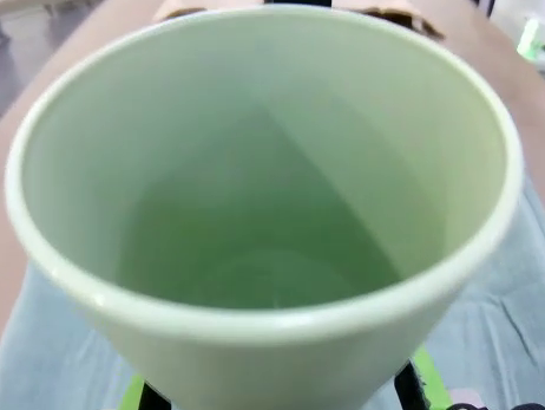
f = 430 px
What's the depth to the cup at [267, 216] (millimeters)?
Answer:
About 137 millimeters.
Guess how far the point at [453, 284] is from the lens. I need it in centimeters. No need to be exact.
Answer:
Maybe 5 centimeters.
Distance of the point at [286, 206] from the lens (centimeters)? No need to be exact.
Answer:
I'd estimate 13 centimeters.
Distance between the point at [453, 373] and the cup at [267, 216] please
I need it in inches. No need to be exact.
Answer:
Close to 5 inches.
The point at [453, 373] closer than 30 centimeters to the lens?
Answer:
yes
